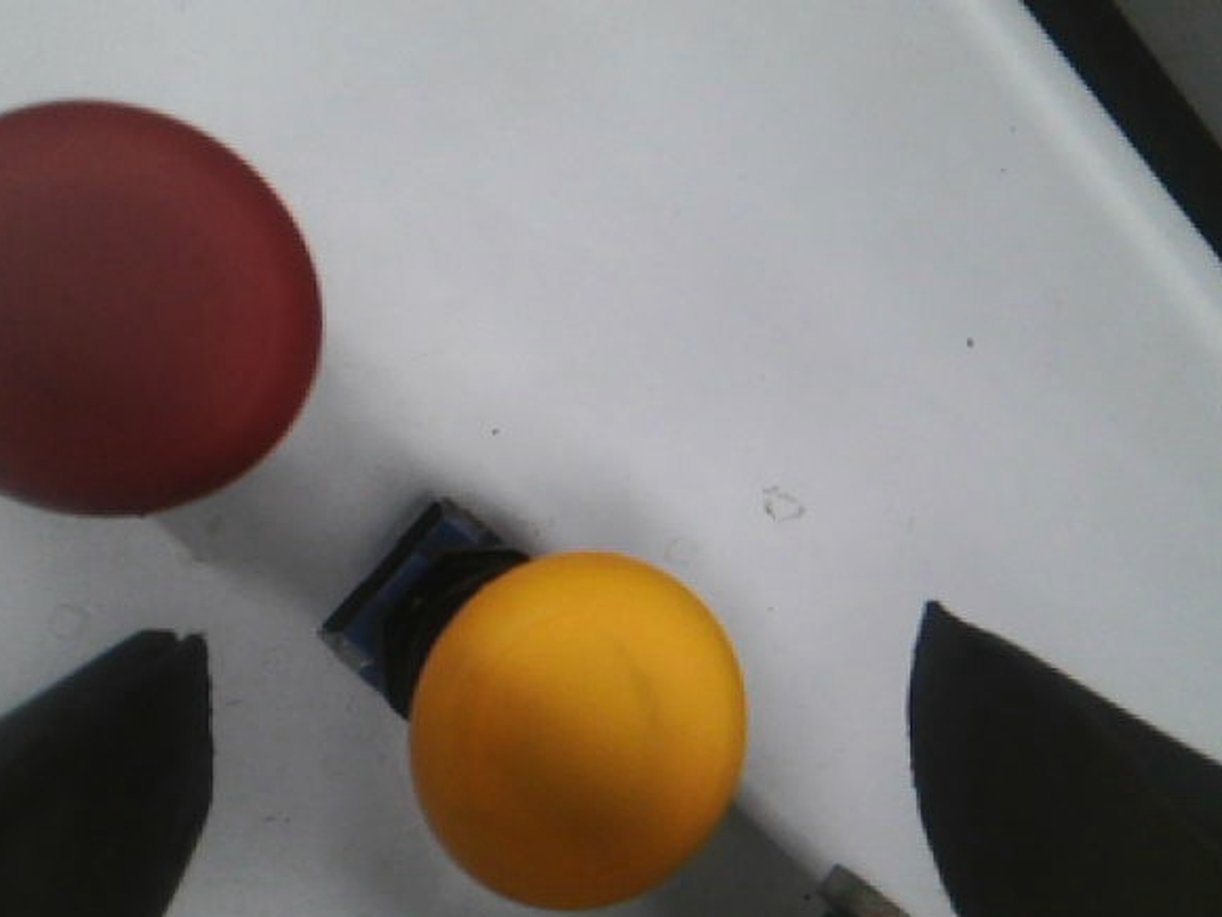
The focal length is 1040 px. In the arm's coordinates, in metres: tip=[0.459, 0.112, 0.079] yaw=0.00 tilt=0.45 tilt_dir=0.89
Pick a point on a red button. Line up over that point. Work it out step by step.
Red button: at (106, 289)
Going straight down, the gripper lands at: (560, 758)
Error right in the picture: about -0.048 m
Error up in the picture: about 0.047 m
Picture right, in the arm's axes = (cos(yaw), sin(yaw)) = (cos(0.00), sin(0.00)) = (1.000, 0.000)
Picture up, in the arm's axes = (-sin(yaw), cos(yaw)) = (0.000, 1.000)
Move = error right * picture right + error up * picture up = -0.048 * (1.000, 0.000) + 0.047 * (0.000, 1.000) = (-0.048, 0.047) m
Target = tip + move = (0.459, 0.112) + (-0.048, 0.047) = (0.411, 0.159) m
Distance to move = sqrt((-0.048)^2 + 0.047^2) = 0.067 m
Lined up to begin with (within 0.02 m)? 0.067 >= 0.02, so no
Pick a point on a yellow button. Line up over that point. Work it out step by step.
Yellow button: at (578, 705)
Going straight down, the gripper lands at: (560, 758)
Error right in the picture: about -0.001 m
Error up in the picture: about 0.007 m
Picture right, in the arm's axes = (cos(yaw), sin(yaw)) = (cos(0.00), sin(0.00)) = (1.000, 0.000)
Picture up, in the arm's axes = (-sin(yaw), cos(yaw)) = (0.000, 1.000)
Move = error right * picture right + error up * picture up = -0.001 * (1.000, 0.000) + 0.007 * (0.000, 1.000) = (-0.001, 0.007) m
Target = tip + move = (0.459, 0.112) + (-0.001, 0.007) = (0.458, 0.119) m
Distance to move = sqrt((-0.001)^2 + 0.007^2) = 0.007 m
Lined up to begin with (within 0.02 m)? 0.007 < 0.02, so yes
